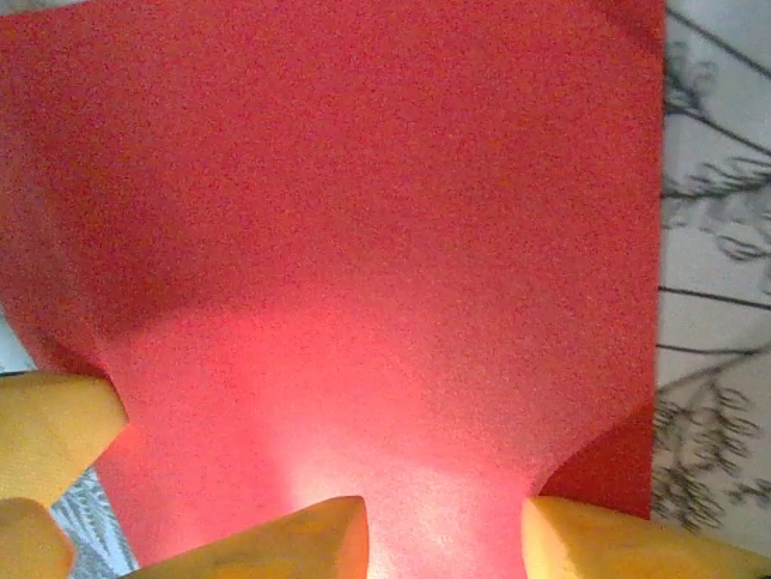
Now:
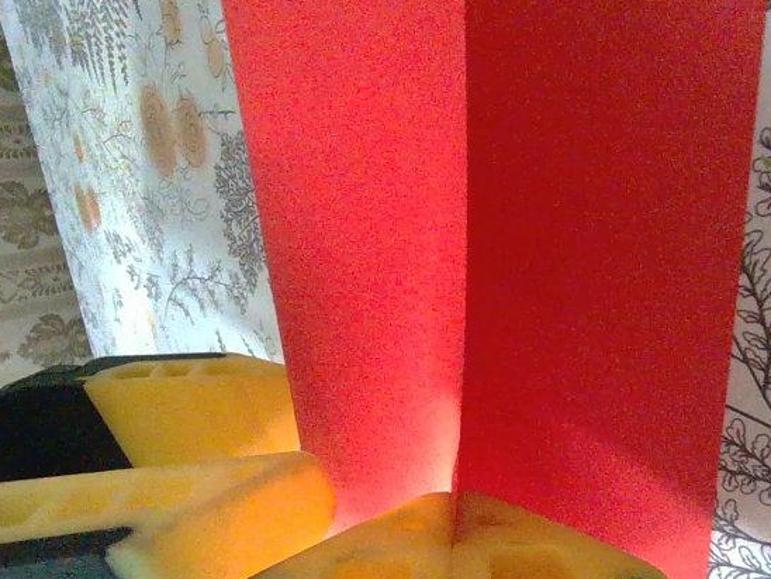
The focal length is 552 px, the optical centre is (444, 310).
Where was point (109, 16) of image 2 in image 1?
out of view
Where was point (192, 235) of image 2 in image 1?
out of view
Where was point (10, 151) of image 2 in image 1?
out of view
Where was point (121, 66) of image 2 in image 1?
out of view
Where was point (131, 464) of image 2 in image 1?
out of view
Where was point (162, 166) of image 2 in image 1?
out of view
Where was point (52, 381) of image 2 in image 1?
out of view
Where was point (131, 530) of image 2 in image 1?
out of view
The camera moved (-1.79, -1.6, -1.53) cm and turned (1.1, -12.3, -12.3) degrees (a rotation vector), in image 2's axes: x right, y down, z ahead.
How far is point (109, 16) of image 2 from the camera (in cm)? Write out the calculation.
Same point in image 1: out of view, so can't triangulate
Depth ≈ 25.2 cm
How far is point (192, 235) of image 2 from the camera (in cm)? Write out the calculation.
Same point in image 1: out of view, so can't triangulate
Depth ≈ 24.5 cm
